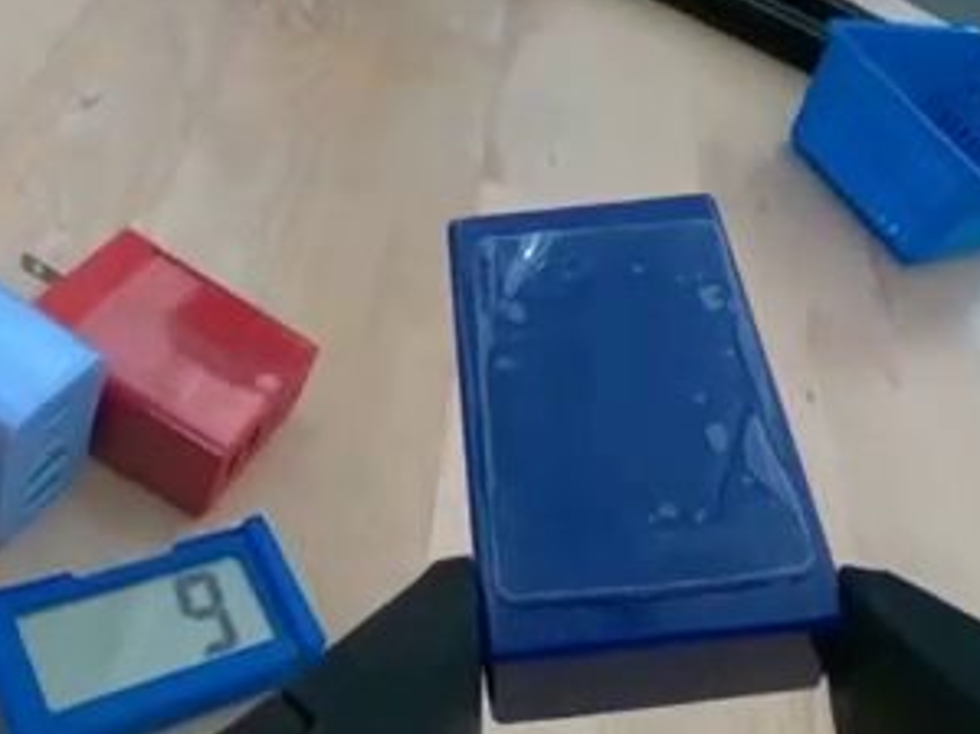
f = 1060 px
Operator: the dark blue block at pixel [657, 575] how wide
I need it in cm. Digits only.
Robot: 3.4
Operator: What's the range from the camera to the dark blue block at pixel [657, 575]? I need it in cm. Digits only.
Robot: 10.2
